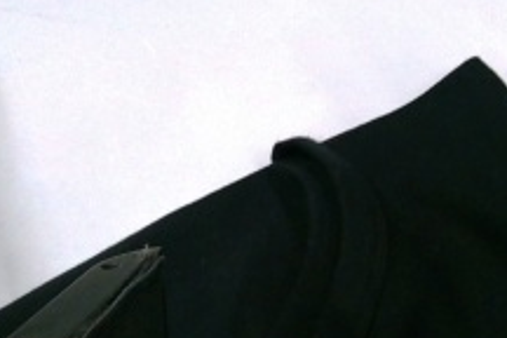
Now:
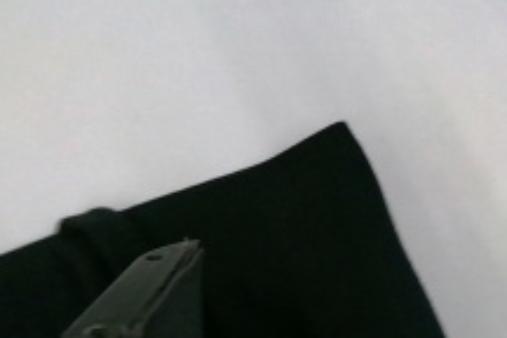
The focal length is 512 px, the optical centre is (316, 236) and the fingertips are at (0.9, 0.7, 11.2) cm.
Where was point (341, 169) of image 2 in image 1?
[485, 97]
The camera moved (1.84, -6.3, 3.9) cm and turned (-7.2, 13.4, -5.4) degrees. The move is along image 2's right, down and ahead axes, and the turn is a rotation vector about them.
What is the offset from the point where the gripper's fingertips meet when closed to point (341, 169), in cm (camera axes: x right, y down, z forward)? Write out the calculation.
In image 1: (485, 97)
Lens distortion: small
Without the rotation = (485, 97) rotated by (7.2, -13.4, 5.4) degrees = (379, 45)
Disparity in y = 45 − 169 = -124 px
Pixels from centre = 45 − 236 = -191 px
Depth = (focal length × move down − pixels from centre × move ahead) ÷ disparity = (512 × (-6.3) − (-191) × 3.9) ÷ (-124) = (-3225.6 − (-744.9)) ÷ (-124) = -2480.7 ÷ (-124) = 20.0 cm
Right of the camera = (x − centre x) × depth ÷ focal length = (341 − 316) × 20.0 ÷ 512 = 1.0 cm
Down from the camera = (y − centre y) × depth ÷ focal length = (169 − 236) × 20.0 ÷ 512 = -2.6 cm
From the fingertips = (right, down, depth) − fingertips = (1.0, -2.6, 20.0) − (0.9, 0.7, 11.2) = (0.1, -3.3, 8.8) cm
If I closed now, would that point be between the fingertips? no
